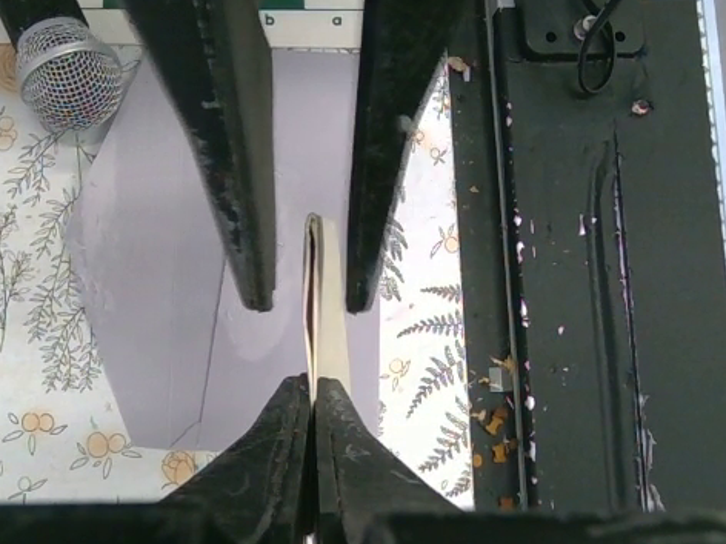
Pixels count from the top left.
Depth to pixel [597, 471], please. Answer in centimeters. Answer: approximately 35.9 centimeters
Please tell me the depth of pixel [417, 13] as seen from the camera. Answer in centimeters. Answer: approximately 8.7 centimeters
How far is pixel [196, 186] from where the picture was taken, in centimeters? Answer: approximately 35.4 centimeters
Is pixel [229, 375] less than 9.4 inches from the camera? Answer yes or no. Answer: no
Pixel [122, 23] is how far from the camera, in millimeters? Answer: approximately 363 millimeters
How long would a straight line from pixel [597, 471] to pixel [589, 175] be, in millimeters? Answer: approximately 163 millimeters
